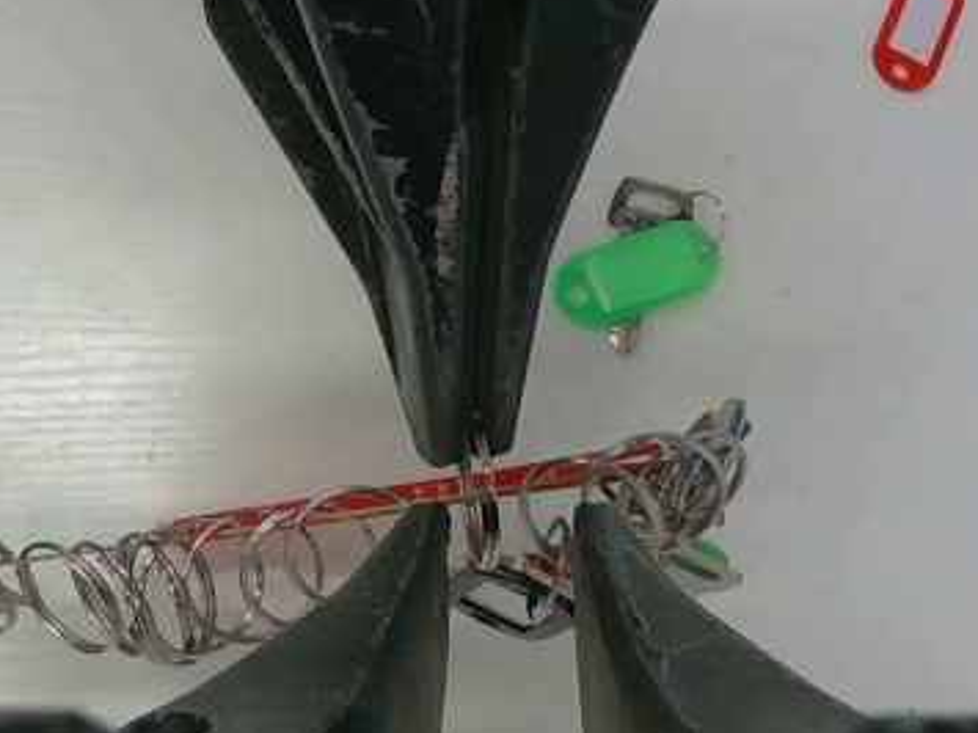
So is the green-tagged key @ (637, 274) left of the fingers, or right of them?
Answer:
From the hand's current position, the green-tagged key @ (637, 274) is to the right.
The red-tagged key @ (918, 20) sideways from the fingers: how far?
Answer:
To be in line with the red-tagged key @ (918, 20), the fingertips should slide 0.129 metres to the right.
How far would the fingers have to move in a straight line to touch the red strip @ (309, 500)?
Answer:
From the end effector fingertips to the red strip @ (309, 500) it is 0.122 metres.
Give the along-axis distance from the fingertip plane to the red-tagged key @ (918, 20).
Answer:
Projected onto the approach axis, the distance from the fingertips to the red-tagged key @ (918, 20) comes to 0.231 metres.
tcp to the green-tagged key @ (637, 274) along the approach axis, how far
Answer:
To be level with the green-tagged key @ (637, 274), the gripper must still advance 0.128 metres.
